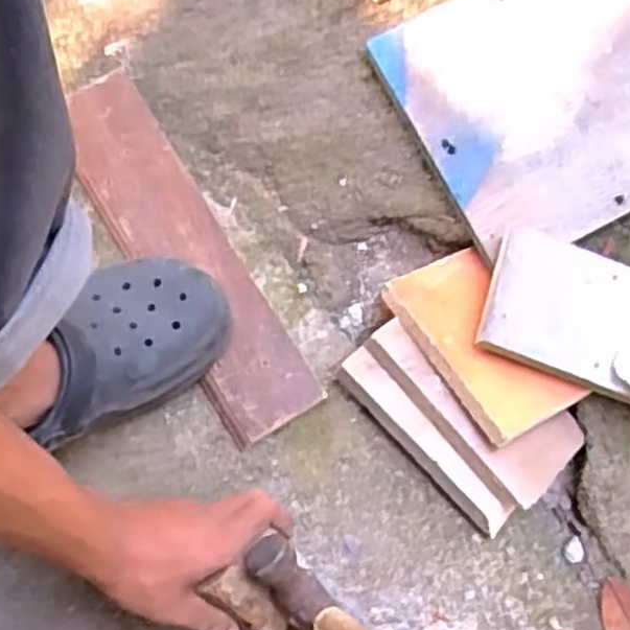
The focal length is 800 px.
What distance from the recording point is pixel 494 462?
64.1 centimetres

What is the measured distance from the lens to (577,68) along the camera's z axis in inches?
28.92

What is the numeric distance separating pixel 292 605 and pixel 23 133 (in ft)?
1.07

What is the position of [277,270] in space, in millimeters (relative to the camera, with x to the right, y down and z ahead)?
(-33, -39, 716)

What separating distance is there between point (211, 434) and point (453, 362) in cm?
21.0

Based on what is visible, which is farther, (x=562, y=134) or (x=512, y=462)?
(x=562, y=134)

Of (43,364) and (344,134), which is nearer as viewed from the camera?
(43,364)

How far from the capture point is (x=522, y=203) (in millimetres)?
709

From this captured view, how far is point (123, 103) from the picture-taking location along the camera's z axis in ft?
2.41

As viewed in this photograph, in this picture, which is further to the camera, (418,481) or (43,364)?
(418,481)

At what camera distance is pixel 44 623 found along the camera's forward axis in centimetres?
63.6

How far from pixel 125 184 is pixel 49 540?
37.0 centimetres

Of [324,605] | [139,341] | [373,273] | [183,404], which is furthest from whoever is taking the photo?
[373,273]

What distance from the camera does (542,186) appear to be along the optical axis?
2.338 ft

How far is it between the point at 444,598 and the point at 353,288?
28.1 centimetres

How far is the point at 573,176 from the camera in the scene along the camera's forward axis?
0.71 metres

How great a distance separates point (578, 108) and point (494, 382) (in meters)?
0.27

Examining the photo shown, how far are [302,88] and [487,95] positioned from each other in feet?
0.55

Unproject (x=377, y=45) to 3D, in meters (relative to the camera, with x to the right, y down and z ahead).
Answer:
(0.057, -0.244, 0.744)

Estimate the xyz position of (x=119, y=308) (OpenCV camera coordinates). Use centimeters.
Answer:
(-14.9, -0.4, 62.3)

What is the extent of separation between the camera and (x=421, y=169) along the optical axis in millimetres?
739

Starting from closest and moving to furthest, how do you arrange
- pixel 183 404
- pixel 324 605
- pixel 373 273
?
1. pixel 324 605
2. pixel 183 404
3. pixel 373 273

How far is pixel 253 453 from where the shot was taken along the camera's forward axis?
0.67 meters
